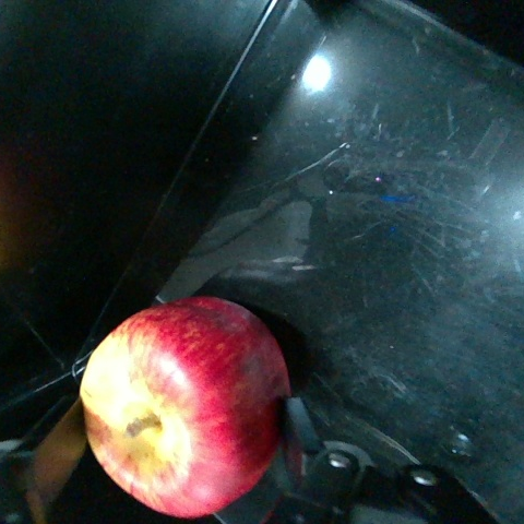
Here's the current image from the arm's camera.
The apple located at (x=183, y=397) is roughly 0.075m across.
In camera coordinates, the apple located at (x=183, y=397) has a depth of 0.130m.
